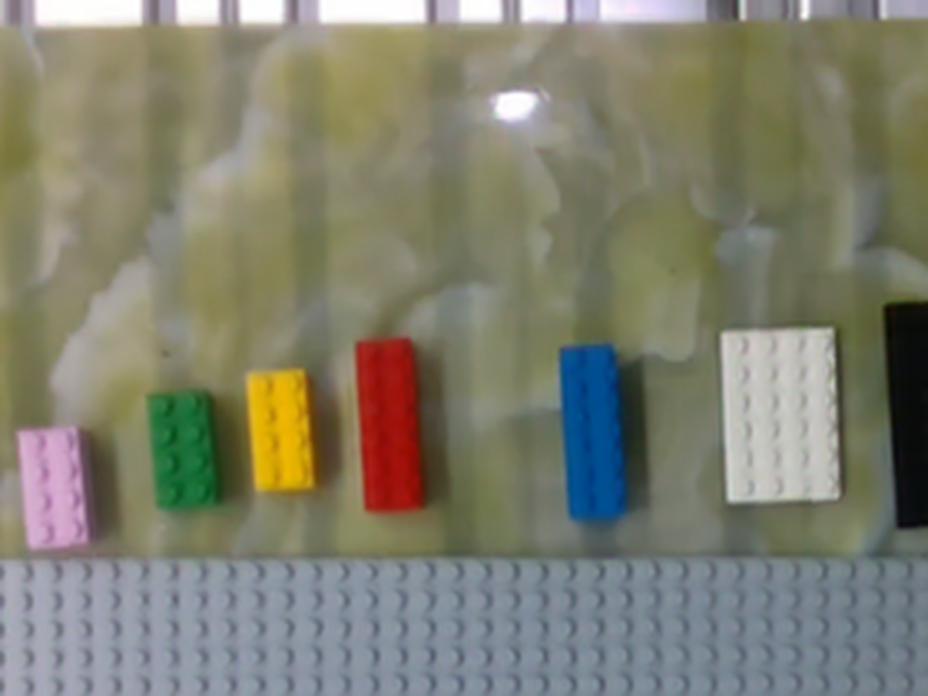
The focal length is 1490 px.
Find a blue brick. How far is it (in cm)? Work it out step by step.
Position in the image: (594, 465)
Edge pixels: (587, 345), (598, 517)
Apparent span = sqrt((598 - 587)^2 + (517 - 345)^2) = 172 px
True span: about 4.8 cm
Depth = focal length * true span / apparent span = 1490 * 4.8 / 172 = 41.6 cm
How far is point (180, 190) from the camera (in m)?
0.42
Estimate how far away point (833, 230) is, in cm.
42.7
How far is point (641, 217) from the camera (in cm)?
42.6
